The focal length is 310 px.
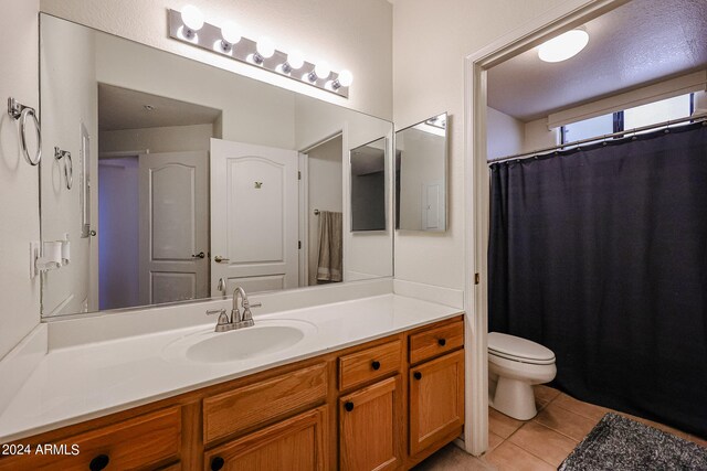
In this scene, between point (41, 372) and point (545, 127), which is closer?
point (41, 372)

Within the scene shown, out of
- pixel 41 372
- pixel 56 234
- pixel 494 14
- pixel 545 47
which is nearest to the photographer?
pixel 41 372

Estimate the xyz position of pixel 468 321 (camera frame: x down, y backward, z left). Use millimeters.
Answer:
(443, -1578, -593)

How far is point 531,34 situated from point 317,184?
1.21 m

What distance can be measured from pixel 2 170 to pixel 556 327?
301 centimetres

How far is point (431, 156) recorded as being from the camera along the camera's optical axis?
1742mm

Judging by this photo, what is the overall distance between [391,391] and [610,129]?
128 inches

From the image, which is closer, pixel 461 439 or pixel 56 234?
pixel 56 234

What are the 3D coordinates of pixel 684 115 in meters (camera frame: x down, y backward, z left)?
(-0.99, -2.52, -2.72)

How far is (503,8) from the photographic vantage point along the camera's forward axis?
1.43 metres

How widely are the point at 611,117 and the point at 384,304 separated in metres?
2.97

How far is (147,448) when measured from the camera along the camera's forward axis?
30.0 inches

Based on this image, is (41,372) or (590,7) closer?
(41,372)

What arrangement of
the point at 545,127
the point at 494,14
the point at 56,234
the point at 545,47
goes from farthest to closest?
1. the point at 545,127
2. the point at 545,47
3. the point at 494,14
4. the point at 56,234

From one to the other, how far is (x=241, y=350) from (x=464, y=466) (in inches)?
48.3

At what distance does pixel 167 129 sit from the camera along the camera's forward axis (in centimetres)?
129

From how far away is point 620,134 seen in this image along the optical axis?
2.02 metres

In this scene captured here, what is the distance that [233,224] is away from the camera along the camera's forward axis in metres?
1.46

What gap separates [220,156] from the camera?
4.67ft

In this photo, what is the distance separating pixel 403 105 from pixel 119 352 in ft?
6.14

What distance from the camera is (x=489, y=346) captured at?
203cm

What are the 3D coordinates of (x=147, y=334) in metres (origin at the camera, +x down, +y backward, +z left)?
(0.39, -1.20, 0.80)

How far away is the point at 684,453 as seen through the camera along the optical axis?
61.6 inches
